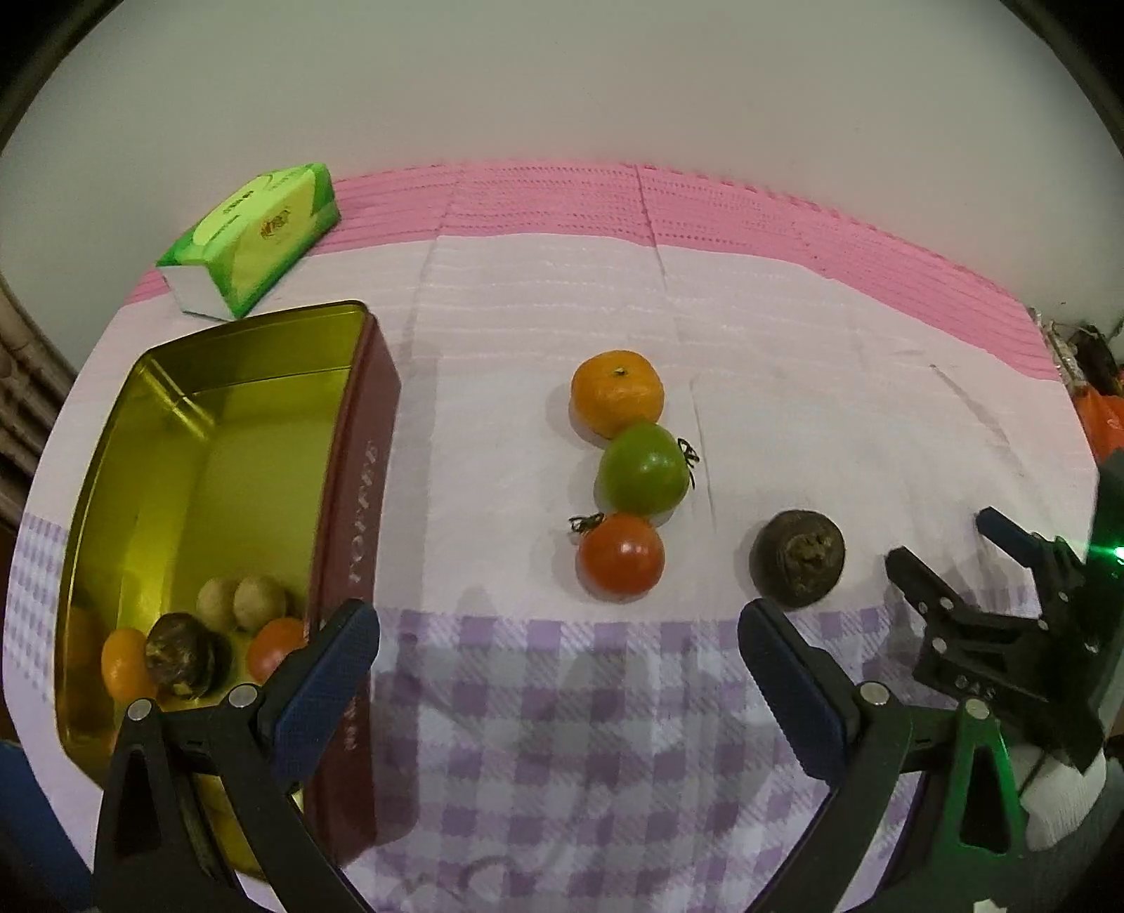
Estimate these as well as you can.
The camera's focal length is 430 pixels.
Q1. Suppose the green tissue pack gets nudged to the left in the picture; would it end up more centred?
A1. No

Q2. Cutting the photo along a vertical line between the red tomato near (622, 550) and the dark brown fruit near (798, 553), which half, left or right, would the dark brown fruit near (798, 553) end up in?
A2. Right

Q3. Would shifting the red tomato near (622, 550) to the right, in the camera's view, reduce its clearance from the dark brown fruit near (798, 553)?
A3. Yes

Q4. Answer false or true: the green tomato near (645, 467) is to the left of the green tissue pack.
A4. False

